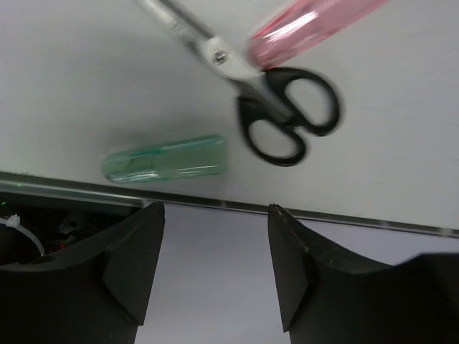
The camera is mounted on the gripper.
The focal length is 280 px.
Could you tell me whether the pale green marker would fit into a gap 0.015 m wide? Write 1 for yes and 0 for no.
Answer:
0
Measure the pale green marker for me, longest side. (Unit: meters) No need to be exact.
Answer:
0.08
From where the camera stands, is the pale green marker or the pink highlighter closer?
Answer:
pink highlighter
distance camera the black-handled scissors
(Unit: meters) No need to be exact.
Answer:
0.18
